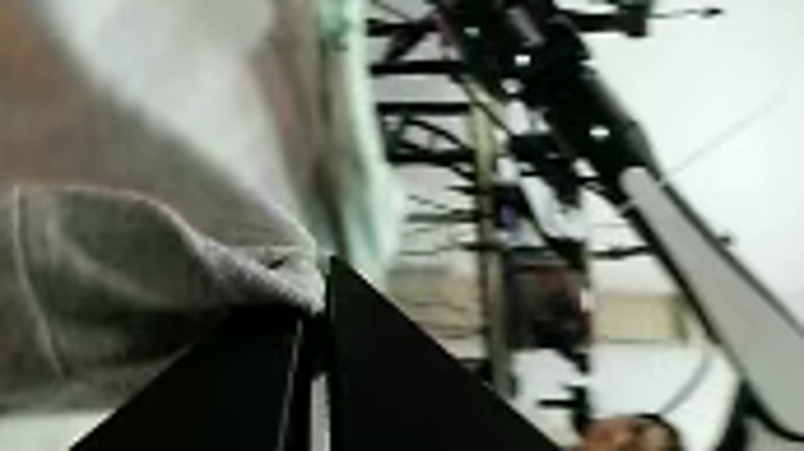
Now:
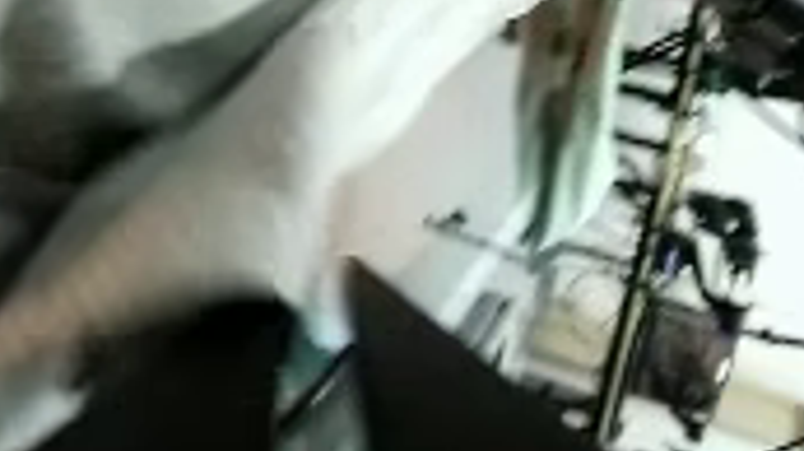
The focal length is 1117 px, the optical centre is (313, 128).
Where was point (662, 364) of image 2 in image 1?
[535, 312]
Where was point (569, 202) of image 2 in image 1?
[363, 247]
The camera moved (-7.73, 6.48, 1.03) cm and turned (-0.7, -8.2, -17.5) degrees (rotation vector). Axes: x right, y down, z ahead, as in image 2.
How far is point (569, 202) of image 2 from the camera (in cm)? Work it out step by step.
Same point in image 1: (363, 247)
Lens distortion: small
Corrected for the turn = (363, 247) rotated by (0.7, 8.2, 17.5) degrees = (486, 269)
Disparity in x = 486 - 569 = -83 px
Pixels from centre = 486 - 313 = 173 px
Depth = (focal length * move right - pixels from centre * move ahead) / disparity = (1117 * (-7.73) - 173 * 1.03) / (-83) = (-8634.41 - 178.19) / (-83) = -8812.6 / (-83) = 106.2 cm
